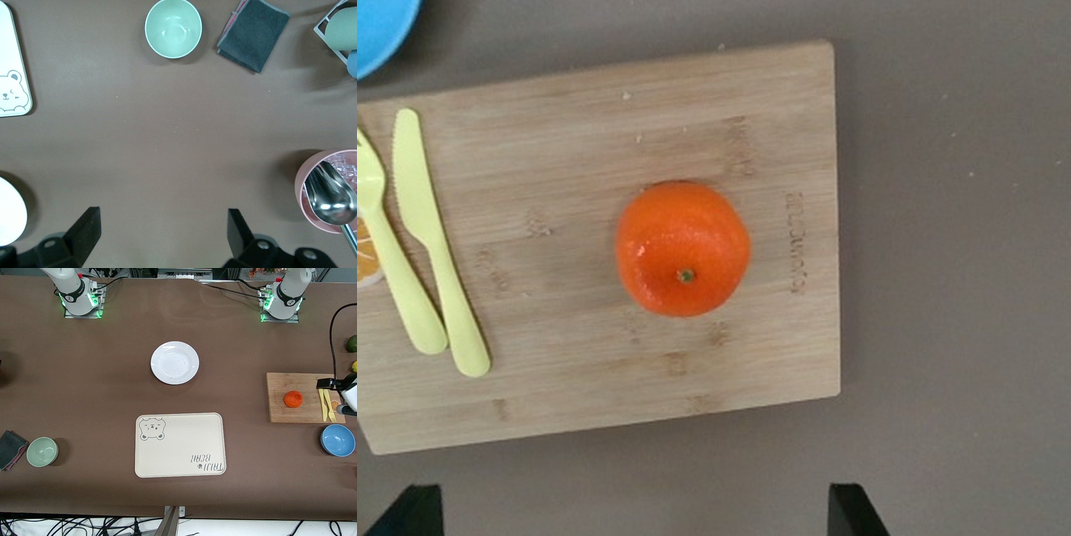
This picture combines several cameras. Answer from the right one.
Q: To center the gripper's aim on the yellow knife at pixel 440,243, which vertical direction in the camera picture?
A: Up
Q: how far is the cutting board at pixel 541,162 away from the gripper tips
A: 245 mm
Q: How far do I need to slide sideways to line up with the yellow knife at pixel 440,243?
A: Left 131 mm
Q: find the forward offset of the yellow knife at pixel 440,243 from the fingertips along the approach axis
A: 225 mm
